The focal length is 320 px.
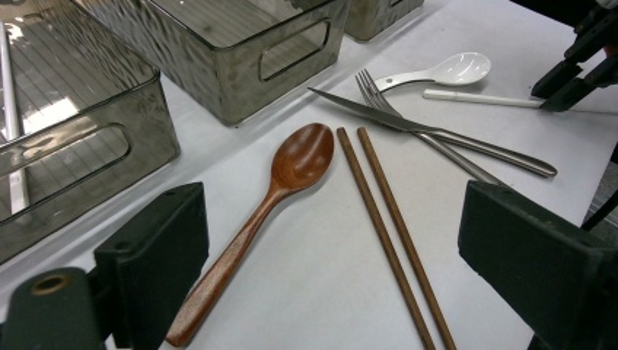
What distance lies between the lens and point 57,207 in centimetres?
19.3

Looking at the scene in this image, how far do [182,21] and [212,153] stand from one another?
18.9 centimetres

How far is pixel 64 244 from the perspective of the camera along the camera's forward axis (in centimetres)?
20.2

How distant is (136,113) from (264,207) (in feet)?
0.33

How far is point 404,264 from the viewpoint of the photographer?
0.22 m

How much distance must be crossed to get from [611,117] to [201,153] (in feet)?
1.38

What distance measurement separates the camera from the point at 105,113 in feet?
0.58

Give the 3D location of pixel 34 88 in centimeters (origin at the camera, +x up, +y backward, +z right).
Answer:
(7.5, -27.0, -23.6)

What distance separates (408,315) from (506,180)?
0.15m

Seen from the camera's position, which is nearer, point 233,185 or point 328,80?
point 233,185

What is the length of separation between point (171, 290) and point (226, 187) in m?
0.17

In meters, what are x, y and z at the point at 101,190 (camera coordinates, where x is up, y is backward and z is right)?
(-0.010, -0.210, -0.139)

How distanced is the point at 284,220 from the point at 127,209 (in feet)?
0.36

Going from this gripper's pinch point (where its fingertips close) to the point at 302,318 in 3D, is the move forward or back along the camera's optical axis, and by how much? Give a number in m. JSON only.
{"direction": "forward", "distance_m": 0.080}

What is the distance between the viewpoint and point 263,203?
0.730ft

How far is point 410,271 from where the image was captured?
0.712 feet

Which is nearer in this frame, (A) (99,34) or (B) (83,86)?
(A) (99,34)

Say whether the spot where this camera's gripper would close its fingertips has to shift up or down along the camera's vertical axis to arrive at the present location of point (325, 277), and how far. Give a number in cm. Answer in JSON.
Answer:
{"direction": "down", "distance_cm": 6.0}

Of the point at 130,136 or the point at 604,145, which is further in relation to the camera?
the point at 604,145

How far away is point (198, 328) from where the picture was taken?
18.4 cm

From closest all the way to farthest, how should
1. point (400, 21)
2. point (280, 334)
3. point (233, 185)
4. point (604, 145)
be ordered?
1. point (280, 334)
2. point (233, 185)
3. point (604, 145)
4. point (400, 21)

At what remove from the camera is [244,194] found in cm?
23.8

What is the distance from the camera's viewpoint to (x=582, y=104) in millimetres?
343

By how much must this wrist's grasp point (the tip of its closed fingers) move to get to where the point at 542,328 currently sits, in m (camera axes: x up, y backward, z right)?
(-0.026, 0.045, 0.042)

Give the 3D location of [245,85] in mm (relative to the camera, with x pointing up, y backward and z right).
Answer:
(70, -247, -49)

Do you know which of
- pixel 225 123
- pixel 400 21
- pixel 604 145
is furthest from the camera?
pixel 400 21

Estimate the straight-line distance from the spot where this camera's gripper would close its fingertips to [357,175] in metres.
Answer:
0.14
